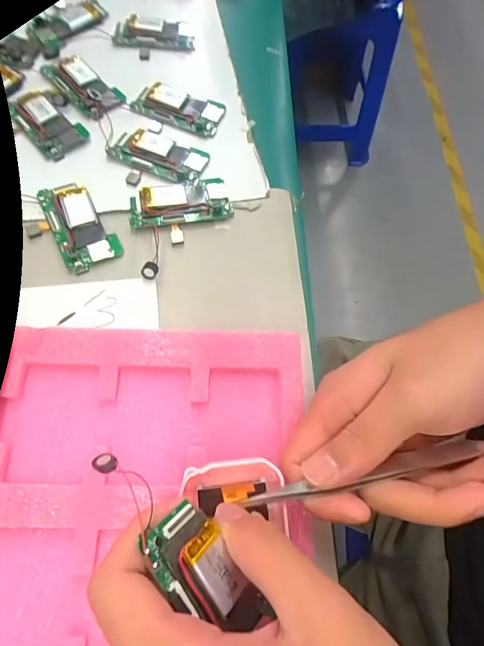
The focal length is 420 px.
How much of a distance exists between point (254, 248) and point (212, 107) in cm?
13.5

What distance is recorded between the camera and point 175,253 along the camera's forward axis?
11.67 inches

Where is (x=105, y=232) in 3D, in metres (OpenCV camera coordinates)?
(-0.097, -0.064, 0.294)

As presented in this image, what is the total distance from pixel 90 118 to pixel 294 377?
26.6 cm

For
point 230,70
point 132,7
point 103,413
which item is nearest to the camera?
point 103,413

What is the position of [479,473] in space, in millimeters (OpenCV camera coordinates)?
(111, 70, 193)

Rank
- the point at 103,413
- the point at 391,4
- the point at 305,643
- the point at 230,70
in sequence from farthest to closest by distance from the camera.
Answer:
the point at 391,4, the point at 230,70, the point at 103,413, the point at 305,643

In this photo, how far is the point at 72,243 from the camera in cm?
28.5

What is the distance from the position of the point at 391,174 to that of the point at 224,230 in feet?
4.172

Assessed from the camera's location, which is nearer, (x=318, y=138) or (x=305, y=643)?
(x=305, y=643)

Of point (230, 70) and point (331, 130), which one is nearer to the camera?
point (230, 70)

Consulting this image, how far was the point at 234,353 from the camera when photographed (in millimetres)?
254

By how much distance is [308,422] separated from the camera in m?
0.212

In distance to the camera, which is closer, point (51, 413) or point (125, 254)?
point (51, 413)

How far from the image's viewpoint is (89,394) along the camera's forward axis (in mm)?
245

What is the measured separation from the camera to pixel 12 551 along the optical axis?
211 millimetres

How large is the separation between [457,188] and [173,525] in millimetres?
1456

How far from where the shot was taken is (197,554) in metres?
0.166

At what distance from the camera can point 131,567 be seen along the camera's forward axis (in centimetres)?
15.5

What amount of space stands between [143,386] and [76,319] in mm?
65

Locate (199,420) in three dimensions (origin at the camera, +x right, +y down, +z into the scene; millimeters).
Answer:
(-25, 57, 245)

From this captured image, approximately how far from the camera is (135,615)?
5.50 inches

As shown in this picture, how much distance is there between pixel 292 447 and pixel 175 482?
68mm
